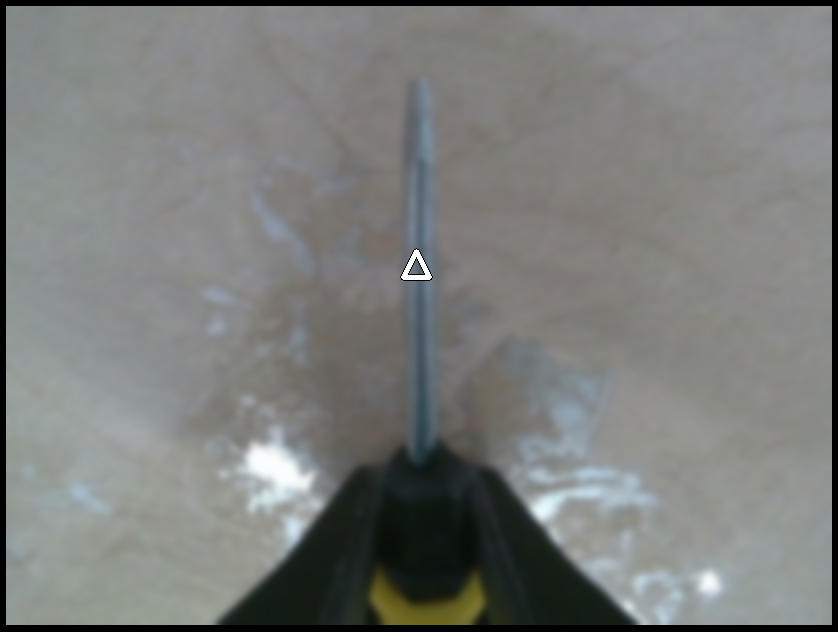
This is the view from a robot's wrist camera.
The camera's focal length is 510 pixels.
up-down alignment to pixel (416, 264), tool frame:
up 42 mm
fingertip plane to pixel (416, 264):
10 mm
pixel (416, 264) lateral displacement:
left 2 mm
